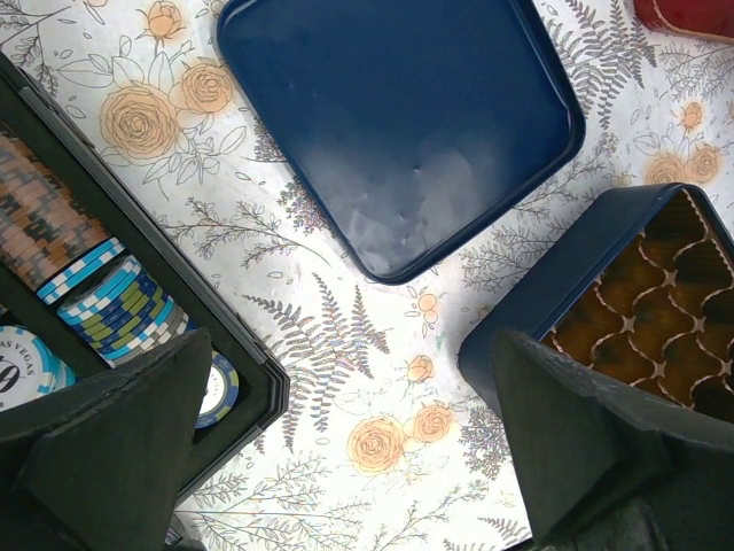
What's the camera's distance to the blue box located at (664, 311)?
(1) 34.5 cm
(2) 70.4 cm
(1)

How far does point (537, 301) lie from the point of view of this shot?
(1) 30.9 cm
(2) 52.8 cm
(1)

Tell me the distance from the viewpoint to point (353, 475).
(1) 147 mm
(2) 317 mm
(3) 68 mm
(2)

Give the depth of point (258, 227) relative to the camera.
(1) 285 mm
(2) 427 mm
(1)

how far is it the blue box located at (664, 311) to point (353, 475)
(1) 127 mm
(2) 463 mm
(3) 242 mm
(3)

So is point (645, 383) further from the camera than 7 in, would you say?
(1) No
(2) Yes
(2)

